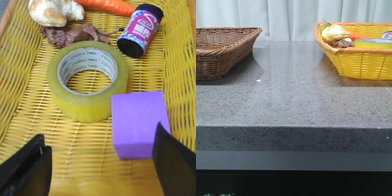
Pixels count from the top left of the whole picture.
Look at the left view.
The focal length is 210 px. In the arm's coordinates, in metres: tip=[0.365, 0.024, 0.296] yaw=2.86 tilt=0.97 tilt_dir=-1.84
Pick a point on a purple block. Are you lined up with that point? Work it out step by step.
Purple block: pixel (139, 123)
Where the gripper would land if lowered straight down: (106, 190)
Gap right in the image ~ 0.038 m
Gap up in the image ~ 0.057 m
Image right, in the arm's axes = (cos(yaw), sin(yaw)) = (cos(2.86), sin(2.86)) = (-0.961, 0.278)
Image up, in the arm's axes = (-sin(yaw), cos(yaw)) = (-0.278, -0.961)
Move = gap right * image right + gap up * image up = 0.038 * (-0.961, 0.278) + 0.057 * (-0.278, -0.961) = (-0.052, -0.044) m
New position = tip + move = (0.365, 0.024) + (-0.052, -0.044) = (0.313, -0.020) m
Length of the move = sqrt((-0.052)**2 + (-0.044)**2) = 0.068 m
Lined up (within 0.02 m)? 0.068 >= 0.02, so no
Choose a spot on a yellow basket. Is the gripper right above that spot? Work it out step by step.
Yellow basket: pixel (2, 103)
Where the gripper would land if lowered straight down: (106, 190)
Gap right in the image ~ -0.138 m
Gap up in the image ~ 0.115 m
Image right, in the arm's axes = (cos(yaw), sin(yaw)) = (cos(2.86), sin(2.86)) = (-0.961, 0.278)
Image up, in the arm's axes = (-sin(yaw), cos(yaw)) = (-0.278, -0.961)
Move = gap right * image right + gap up * image up = -0.138 * (-0.961, 0.278) + 0.115 * (-0.278, -0.961) = (0.101, -0.149) m
New position = tip + move = (0.365, 0.024) + (0.101, -0.149) = (0.466, -0.125) m
Length of the move = sqrt(0.101**2 + (-0.149)**2) = 0.180 m
Lined up (within 0.02 m)? 0.180 >= 0.02, so no
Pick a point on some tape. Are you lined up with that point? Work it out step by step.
Tape: pixel (88, 80)
Where the gripper would land if lowered straight down: (106, 190)
Gap right in the image ~ -0.022 m
Gap up in the image ~ 0.165 m
Image right, in the arm's axes = (cos(yaw), sin(yaw)) = (cos(2.86), sin(2.86)) = (-0.961, 0.278)
Image up, in the arm's axes = (-sin(yaw), cos(yaw)) = (-0.278, -0.961)
Move = gap right * image right + gap up * image up = -0.022 * (-0.961, 0.278) + 0.165 * (-0.278, -0.961) = (-0.025, -0.165) m
New position = tip + move = (0.365, 0.024) + (-0.025, -0.165) = (0.340, -0.141) m
Length of the move = sqrt((-0.025)**2 + (-0.165)**2) = 0.167 m
Lined up (within 0.02 m)? 0.167 >= 0.02, so no
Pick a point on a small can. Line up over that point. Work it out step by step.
Small can: pixel (141, 29)
Where the gripper would land if lowered straight down: (106, 190)
Gap right in the image ~ 0.063 m
Gap up in the image ~ 0.221 m
Image right, in the arm's axes = (cos(yaw), sin(yaw)) = (cos(2.86), sin(2.86)) = (-0.961, 0.278)
Image up, in the arm's axes = (-sin(yaw), cos(yaw)) = (-0.278, -0.961)
Move = gap right * image right + gap up * image up = 0.063 * (-0.961, 0.278) + 0.221 * (-0.278, -0.961) = (-0.122, -0.195) m
New position = tip + move = (0.365, 0.024) + (-0.122, -0.195) = (0.243, -0.171) m
Length of the move = sqrt((-0.122)**2 + (-0.195)**2) = 0.230 m
Lined up to begin with (within 0.02 m)? 0.230 >= 0.02, so no
